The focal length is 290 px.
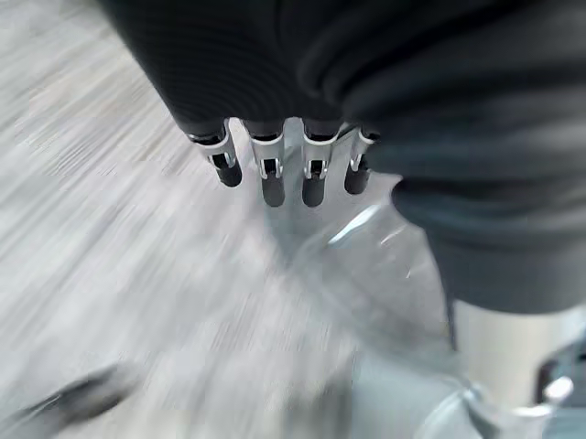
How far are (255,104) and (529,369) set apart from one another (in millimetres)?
91

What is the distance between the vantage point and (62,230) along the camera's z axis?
51.7 cm

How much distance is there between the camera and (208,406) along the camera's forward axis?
518 millimetres

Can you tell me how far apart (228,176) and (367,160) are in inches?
5.03

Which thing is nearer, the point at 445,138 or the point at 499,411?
the point at 445,138

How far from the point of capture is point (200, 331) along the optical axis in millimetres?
556

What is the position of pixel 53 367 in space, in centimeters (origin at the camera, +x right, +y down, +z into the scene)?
(-38.6, 20.7, 44.8)

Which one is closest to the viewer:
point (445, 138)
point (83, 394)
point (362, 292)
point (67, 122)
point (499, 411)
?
point (445, 138)

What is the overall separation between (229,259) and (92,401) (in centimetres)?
32.6

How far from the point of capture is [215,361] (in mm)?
548

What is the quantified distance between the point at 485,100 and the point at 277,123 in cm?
7.9

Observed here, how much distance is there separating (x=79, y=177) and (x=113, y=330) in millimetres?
303

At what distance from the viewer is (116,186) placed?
1.917 ft

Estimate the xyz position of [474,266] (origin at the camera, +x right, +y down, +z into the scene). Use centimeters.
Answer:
(3.7, 0.7, 6.1)

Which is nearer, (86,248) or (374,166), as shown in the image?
(374,166)

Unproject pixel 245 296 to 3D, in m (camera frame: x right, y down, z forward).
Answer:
(-0.117, 0.132, 0.618)

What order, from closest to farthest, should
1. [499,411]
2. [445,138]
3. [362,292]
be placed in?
[445,138] → [499,411] → [362,292]

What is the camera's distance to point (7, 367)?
1.390ft

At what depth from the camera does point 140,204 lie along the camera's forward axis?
592 millimetres

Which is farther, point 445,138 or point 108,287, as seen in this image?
point 108,287

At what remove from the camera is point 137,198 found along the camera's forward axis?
593 mm

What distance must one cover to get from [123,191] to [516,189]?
26.49 inches

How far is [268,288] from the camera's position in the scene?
2.126 feet
